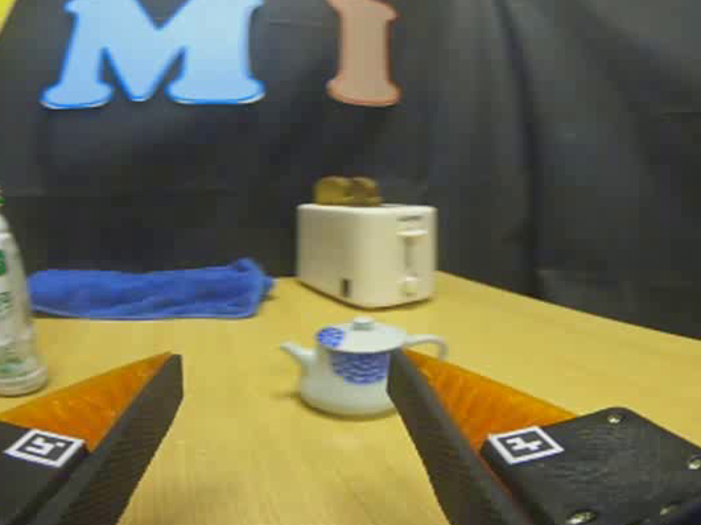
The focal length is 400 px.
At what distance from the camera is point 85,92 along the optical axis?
51.6 centimetres

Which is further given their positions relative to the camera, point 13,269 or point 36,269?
point 36,269

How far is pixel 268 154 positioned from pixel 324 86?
18.8 cm

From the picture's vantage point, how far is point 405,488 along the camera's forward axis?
197 mm

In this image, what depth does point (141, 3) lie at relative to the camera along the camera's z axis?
507 mm

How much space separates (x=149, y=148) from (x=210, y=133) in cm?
11.0

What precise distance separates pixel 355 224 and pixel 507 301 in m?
0.302

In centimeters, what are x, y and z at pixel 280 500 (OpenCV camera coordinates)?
(-2.8, 15.4, 18.1)

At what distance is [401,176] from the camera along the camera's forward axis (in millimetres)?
780

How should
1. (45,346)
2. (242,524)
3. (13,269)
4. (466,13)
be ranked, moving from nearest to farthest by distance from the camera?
1. (242,524)
2. (13,269)
3. (45,346)
4. (466,13)

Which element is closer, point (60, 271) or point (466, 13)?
point (60, 271)

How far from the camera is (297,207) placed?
710 mm

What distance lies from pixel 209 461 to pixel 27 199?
24.66 inches

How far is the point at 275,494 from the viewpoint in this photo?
187 millimetres

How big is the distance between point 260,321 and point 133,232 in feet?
1.010

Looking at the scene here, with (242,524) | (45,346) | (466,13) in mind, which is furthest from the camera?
(466,13)

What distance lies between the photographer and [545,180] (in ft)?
2.458

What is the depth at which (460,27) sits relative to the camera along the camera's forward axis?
0.757 meters

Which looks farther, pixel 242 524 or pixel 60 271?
pixel 60 271

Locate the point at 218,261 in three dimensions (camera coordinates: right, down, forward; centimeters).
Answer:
(-23.0, 0.0, 67.8)

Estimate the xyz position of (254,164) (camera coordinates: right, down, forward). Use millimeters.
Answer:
(-164, -193, 662)

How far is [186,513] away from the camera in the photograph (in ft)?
0.507

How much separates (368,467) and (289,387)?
130 millimetres
